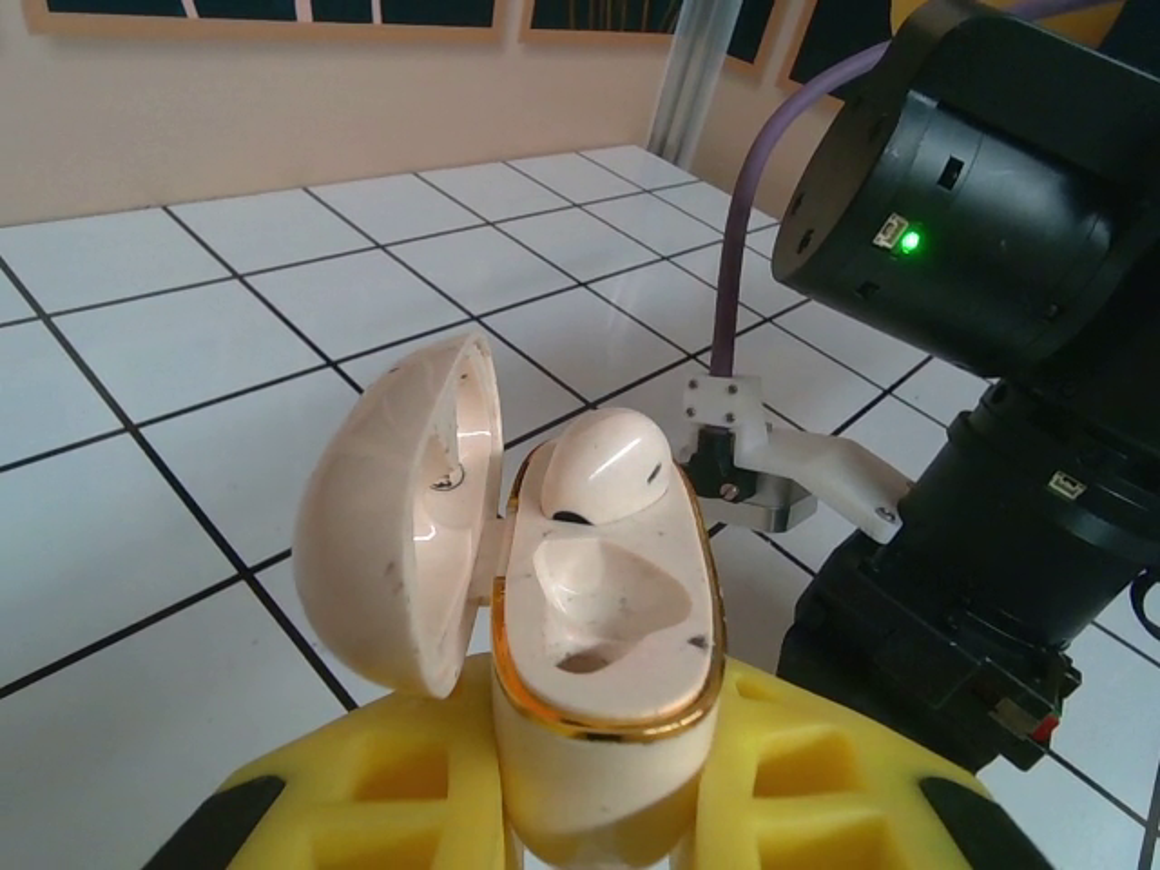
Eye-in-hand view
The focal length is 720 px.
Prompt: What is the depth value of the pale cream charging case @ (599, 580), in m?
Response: ~0.075m

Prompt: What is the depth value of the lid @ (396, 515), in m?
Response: ~0.058m

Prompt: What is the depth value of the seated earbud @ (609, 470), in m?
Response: ~0.081m

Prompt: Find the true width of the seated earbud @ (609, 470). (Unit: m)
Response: ~0.014m

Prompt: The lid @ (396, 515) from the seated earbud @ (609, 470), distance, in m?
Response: ~0.030m

